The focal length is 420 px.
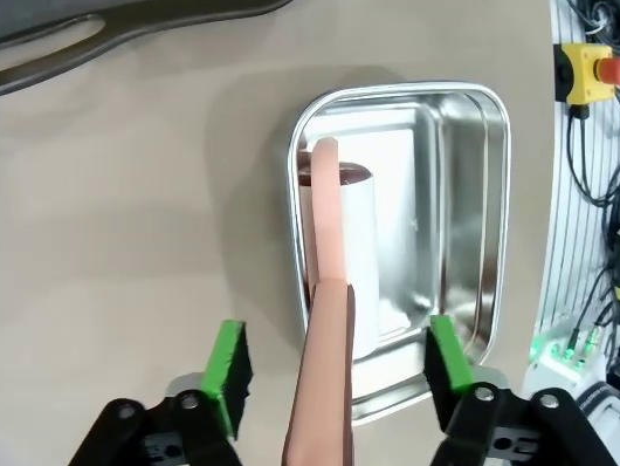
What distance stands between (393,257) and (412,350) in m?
0.068

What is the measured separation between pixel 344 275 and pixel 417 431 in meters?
0.235

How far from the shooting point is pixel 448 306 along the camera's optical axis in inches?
11.35

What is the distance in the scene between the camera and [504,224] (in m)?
0.228

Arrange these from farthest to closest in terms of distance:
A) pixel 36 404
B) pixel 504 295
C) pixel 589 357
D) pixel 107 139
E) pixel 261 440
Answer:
pixel 589 357
pixel 504 295
pixel 261 440
pixel 36 404
pixel 107 139

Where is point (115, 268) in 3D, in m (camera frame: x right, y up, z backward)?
(-0.106, -0.020, -0.215)

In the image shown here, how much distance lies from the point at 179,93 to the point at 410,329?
8.55 inches

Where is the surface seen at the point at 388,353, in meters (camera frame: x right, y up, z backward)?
(0.053, -0.083, -0.281)

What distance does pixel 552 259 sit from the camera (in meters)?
0.568

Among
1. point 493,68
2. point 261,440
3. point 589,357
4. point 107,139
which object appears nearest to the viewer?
point 107,139

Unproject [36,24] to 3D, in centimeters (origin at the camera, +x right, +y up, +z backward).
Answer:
(-13.6, 10.1, -16.1)

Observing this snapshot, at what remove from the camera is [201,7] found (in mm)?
176

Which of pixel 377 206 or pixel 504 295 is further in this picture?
pixel 504 295

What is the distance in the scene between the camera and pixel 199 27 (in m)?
0.194

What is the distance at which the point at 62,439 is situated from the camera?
229 mm

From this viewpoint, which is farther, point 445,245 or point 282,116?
point 445,245

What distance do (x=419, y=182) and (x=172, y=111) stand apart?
0.157m

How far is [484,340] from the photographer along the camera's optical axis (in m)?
0.257

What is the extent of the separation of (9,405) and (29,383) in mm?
28

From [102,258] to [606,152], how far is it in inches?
27.32

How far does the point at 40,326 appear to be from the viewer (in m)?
0.206

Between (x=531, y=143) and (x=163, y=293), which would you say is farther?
(x=531, y=143)

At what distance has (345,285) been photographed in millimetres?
187
